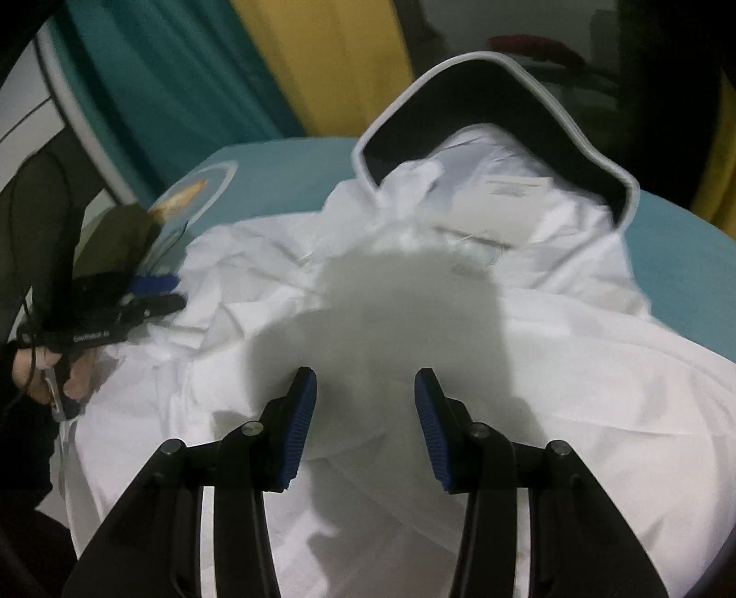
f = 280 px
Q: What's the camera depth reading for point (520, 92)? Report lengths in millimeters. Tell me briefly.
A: Estimated at 145 millimeters.
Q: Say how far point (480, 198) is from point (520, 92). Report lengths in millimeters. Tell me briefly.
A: I'd say 101 millimeters.
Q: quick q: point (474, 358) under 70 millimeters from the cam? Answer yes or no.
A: no
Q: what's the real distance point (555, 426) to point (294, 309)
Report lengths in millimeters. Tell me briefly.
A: 148 millimeters
